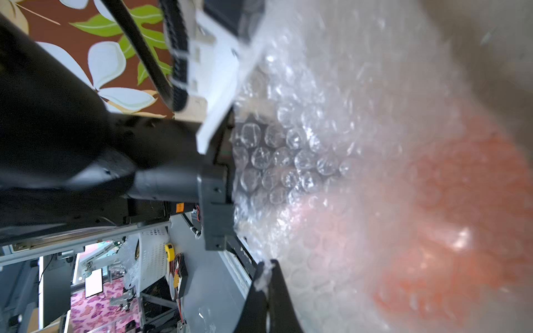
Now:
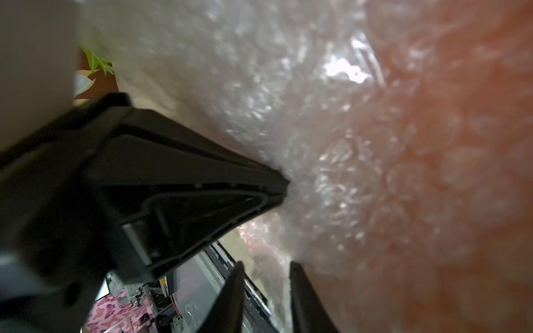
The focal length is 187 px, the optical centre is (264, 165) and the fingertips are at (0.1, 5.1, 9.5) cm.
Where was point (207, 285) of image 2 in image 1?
[232, 289]
